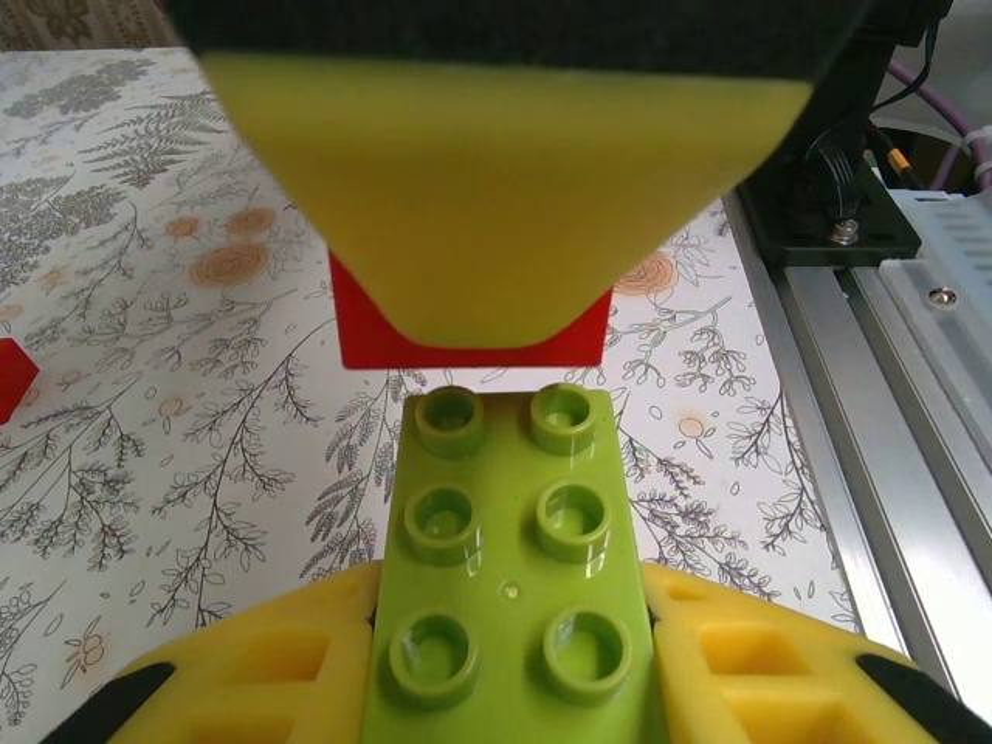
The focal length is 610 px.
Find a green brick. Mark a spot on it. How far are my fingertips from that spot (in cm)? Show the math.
Where the fingertips would meet: at (512, 594), depth ≈ 9.4 cm
Green brick: at (515, 626), depth ≈ 6.6 cm
Forward = object depth - fingertip depth = 6.6 - 9.4 = -2.8 cm
Right of the fingertips ≈ 0.0 cm
Down from the fingertips ≈ -0.6 cm
Total distance = √(forward² + right² + down²) = √((-2.8)² + 0.0² + (-0.6)²) = 2.9 cm
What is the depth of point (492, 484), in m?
0.08
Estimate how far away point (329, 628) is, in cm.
7.1
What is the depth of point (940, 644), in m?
0.16
